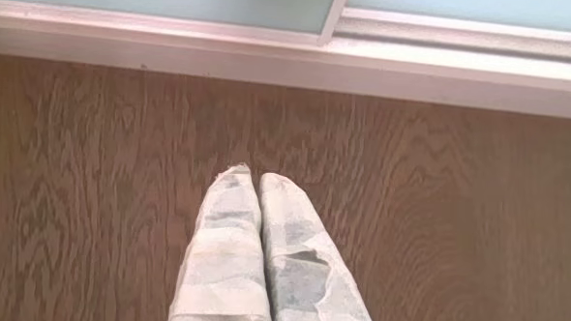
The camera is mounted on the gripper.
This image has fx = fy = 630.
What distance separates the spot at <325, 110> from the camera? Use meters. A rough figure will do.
0.78 m
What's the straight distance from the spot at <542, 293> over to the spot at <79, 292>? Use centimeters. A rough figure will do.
53 cm
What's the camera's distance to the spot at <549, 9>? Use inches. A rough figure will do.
26 in
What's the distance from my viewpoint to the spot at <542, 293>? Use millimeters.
749 mm
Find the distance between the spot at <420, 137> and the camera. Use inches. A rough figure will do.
31 in
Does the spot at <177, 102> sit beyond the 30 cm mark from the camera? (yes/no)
Yes
